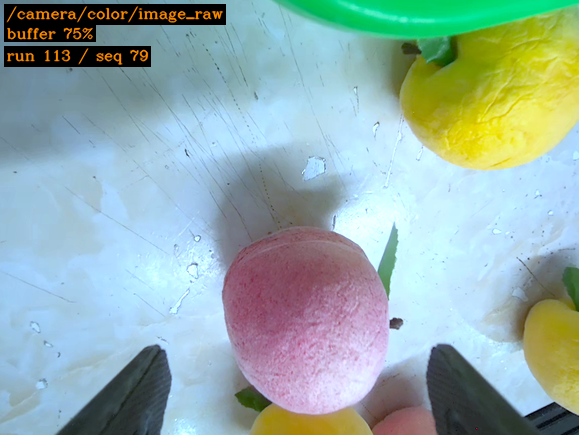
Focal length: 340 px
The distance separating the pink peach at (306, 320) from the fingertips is 1.1 in.
